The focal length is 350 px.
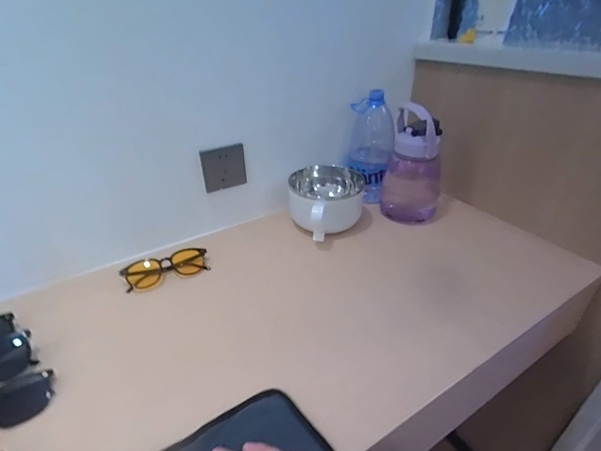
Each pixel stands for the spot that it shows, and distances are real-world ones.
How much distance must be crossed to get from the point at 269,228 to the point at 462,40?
0.559 meters

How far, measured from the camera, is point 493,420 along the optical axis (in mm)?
1038

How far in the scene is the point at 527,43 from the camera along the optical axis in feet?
2.102

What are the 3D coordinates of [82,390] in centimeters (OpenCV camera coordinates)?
(-27.1, 20.5, 43.8)

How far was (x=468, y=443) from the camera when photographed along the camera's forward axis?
1.063 m

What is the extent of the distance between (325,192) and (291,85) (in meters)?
0.405

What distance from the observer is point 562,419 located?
100.8cm

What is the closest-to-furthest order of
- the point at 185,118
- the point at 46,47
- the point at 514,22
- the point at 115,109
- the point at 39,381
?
the point at 39,381 → the point at 514,22 → the point at 46,47 → the point at 115,109 → the point at 185,118

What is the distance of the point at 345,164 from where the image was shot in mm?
806

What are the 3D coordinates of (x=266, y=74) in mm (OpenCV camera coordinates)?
(-95, -422, 989)

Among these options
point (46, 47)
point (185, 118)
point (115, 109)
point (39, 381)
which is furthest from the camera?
point (185, 118)

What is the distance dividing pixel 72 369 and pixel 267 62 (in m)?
0.844

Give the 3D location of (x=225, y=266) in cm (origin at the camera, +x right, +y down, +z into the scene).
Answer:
(-13.8, 7.5, 64.3)

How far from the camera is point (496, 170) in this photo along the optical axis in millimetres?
626

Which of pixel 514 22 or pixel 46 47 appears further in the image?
pixel 46 47

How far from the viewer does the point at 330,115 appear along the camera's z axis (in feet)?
3.267

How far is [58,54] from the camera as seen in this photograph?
784 mm

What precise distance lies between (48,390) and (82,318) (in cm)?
12.0

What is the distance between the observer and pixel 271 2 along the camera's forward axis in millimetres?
940

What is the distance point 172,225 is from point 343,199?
20.28 inches

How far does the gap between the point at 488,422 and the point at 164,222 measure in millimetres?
1099

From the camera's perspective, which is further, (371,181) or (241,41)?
(241,41)

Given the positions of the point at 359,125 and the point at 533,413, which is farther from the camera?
the point at 533,413
